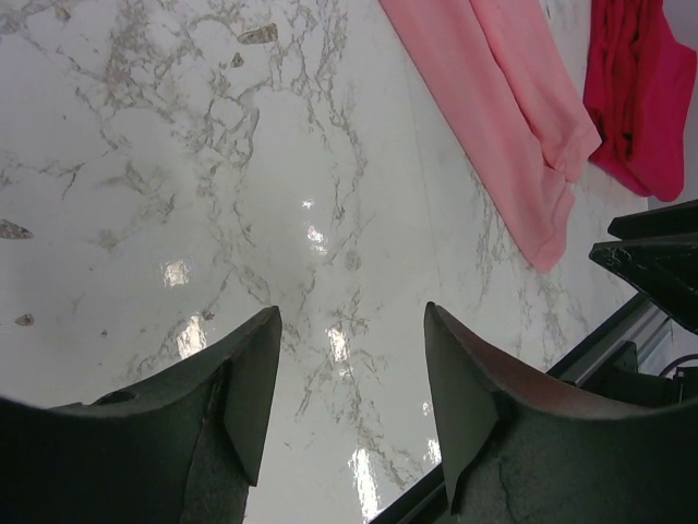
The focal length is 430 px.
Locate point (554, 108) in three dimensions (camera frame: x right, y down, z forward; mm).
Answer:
(188, -146, 400)

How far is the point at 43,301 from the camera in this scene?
0.537 feet

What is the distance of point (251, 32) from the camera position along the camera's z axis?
0.22m

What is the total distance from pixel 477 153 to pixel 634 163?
253 mm

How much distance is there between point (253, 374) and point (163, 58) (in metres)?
0.16

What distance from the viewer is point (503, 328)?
37.8cm

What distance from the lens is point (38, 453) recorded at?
0.135 ft

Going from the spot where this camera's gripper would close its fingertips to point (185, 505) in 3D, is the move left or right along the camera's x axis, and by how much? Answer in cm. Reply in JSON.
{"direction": "left", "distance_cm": 2.7}

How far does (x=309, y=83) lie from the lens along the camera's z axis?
0.800 feet

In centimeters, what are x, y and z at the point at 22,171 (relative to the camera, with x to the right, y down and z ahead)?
(-12.6, -3.5, 16.0)

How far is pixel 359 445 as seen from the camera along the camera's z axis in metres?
0.27

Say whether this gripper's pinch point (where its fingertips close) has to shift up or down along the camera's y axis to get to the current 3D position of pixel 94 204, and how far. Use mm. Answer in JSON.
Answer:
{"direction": "up", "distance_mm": 43}

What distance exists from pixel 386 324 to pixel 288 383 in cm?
8.0

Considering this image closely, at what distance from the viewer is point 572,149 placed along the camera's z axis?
16.69 inches

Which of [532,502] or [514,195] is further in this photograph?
[514,195]

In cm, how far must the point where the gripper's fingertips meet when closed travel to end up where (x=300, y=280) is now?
9.6

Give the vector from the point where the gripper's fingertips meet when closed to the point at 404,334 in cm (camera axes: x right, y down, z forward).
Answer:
(3.5, 3.0, 14.5)

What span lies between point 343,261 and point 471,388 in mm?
176

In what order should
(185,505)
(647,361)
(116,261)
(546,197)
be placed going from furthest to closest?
(647,361) → (546,197) → (116,261) → (185,505)

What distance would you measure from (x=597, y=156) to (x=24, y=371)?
553 mm

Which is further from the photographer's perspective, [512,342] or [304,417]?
[512,342]

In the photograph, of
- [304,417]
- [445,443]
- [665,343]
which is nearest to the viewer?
[445,443]

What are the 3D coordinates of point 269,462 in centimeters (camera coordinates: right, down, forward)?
(-4.6, 10.6, 22.7)

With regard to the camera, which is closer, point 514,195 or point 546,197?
point 514,195

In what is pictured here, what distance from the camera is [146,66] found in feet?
0.62

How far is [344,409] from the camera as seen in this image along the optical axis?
0.856 feet

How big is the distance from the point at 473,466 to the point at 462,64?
1.038 ft
